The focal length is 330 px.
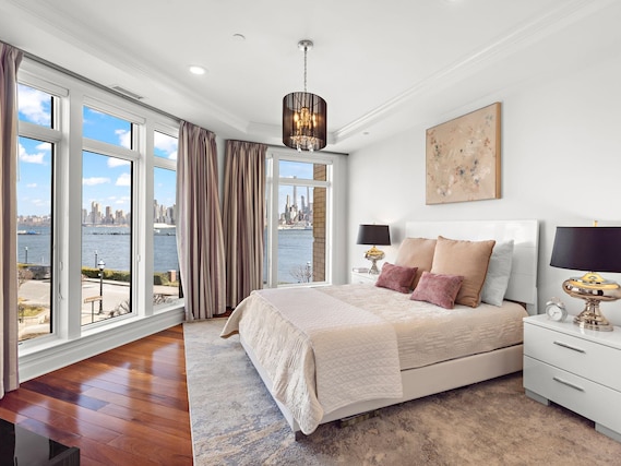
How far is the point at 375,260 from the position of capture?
4.89m

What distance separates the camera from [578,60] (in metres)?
2.52

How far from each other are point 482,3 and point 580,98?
1177mm

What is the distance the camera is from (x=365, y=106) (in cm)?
397

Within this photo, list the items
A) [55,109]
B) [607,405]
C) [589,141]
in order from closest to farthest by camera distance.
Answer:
[607,405], [589,141], [55,109]

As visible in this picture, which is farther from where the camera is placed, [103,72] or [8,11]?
[103,72]

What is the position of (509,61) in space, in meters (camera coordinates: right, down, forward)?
(1.54, -1.33, 2.58)

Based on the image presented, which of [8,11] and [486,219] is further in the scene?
[486,219]

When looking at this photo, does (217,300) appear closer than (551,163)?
No

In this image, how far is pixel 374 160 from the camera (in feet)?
16.5

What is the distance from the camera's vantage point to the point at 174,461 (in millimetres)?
1783

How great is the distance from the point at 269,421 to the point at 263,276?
124 inches

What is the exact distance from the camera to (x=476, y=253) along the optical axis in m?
2.90

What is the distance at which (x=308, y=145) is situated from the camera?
8.83ft

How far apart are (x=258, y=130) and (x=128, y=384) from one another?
3346mm

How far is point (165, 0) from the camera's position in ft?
7.09

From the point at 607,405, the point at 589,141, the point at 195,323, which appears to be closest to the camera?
the point at 607,405

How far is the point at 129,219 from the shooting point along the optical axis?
387 cm

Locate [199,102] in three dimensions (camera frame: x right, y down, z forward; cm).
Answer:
(-122, -144, 370)

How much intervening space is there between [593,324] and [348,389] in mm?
1682

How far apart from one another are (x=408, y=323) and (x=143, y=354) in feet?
8.45

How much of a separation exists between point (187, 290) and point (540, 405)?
12.4ft

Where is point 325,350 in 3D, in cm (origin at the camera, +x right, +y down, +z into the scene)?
(9, 68, 194)
